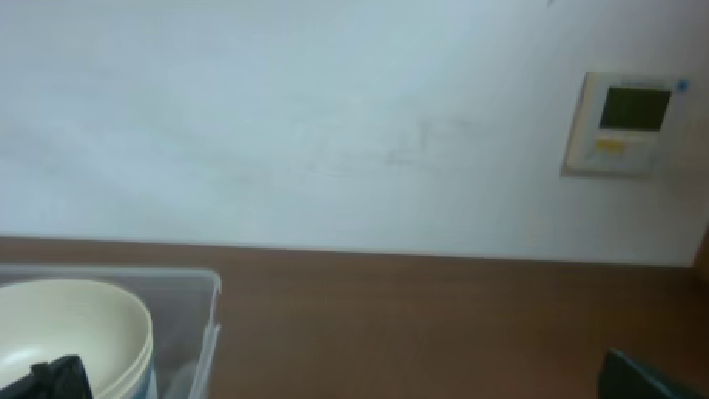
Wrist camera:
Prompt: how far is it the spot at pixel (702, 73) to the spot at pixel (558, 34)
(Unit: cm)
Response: Approximately 19.1 cm.

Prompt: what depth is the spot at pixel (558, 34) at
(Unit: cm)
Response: Approximately 59.6 cm.

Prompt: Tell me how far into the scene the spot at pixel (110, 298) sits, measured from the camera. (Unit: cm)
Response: Approximately 39.2 cm.

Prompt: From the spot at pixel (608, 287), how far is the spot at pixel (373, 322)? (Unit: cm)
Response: Approximately 33.0 cm.

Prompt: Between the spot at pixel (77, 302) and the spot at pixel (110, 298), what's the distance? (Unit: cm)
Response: Approximately 3.1 cm.

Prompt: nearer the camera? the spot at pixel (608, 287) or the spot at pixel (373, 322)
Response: The spot at pixel (373, 322).

